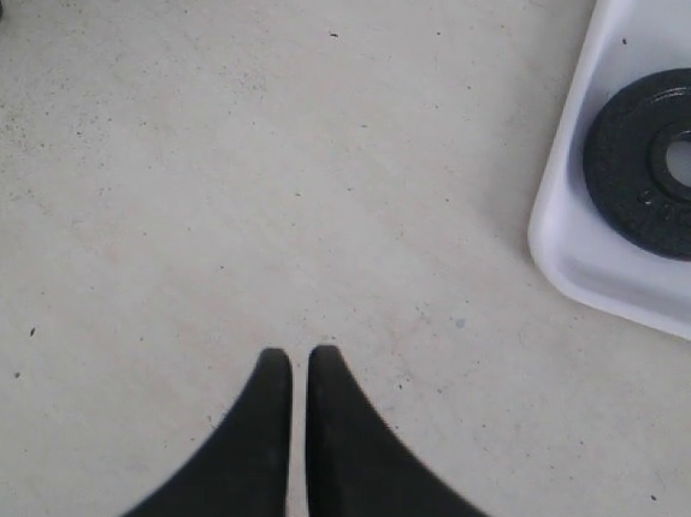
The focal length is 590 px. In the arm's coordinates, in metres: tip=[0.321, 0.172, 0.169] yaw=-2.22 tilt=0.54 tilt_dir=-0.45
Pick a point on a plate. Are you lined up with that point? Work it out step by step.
Plate: pixel (643, 159)
Where the gripper would land: (336, 356)
Offset right in the picture ~ 0.144 m
Offset up in the picture ~ 0.095 m
Picture right, in the arm's axes = (cos(yaw), sin(yaw)) = (cos(-2.22), sin(-2.22)) = (-0.605, -0.797)
Picture up, in the arm's axes = (-sin(yaw), cos(yaw)) = (0.797, -0.605)
Move = offset right * picture right + offset up * picture up = 0.144 * (-0.605, -0.797) + 0.095 * (0.797, -0.605) = (-0.011, -0.172) m
Target = tip + move = (0.321, 0.172) + (-0.011, -0.172) = (0.310, 0.000) m
Distance to move = sqrt((-0.011)**2 + (-0.172)**2) = 0.172 m
Lined up (within 0.02 m)? 0.172 >= 0.02, so no
